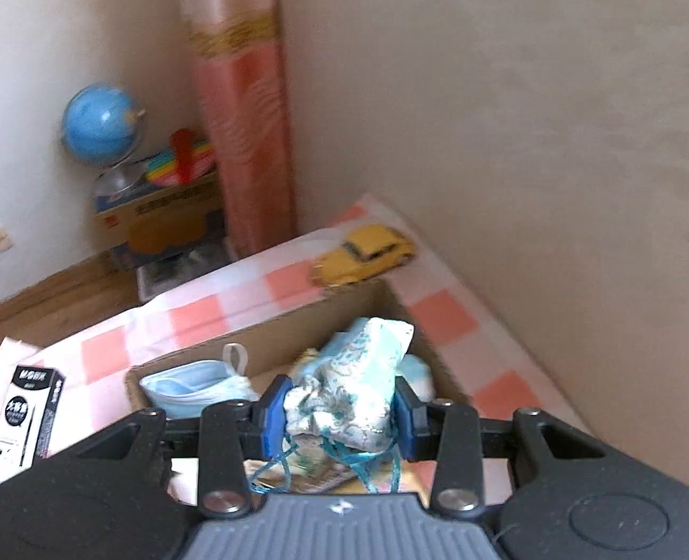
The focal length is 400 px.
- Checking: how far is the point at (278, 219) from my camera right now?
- Roughly 90.4 centimeters
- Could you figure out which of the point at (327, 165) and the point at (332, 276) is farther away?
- The point at (327, 165)
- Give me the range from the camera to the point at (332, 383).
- Roughly 13.4 centimeters
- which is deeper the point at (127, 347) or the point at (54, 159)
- The point at (54, 159)
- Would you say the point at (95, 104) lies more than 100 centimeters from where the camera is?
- No
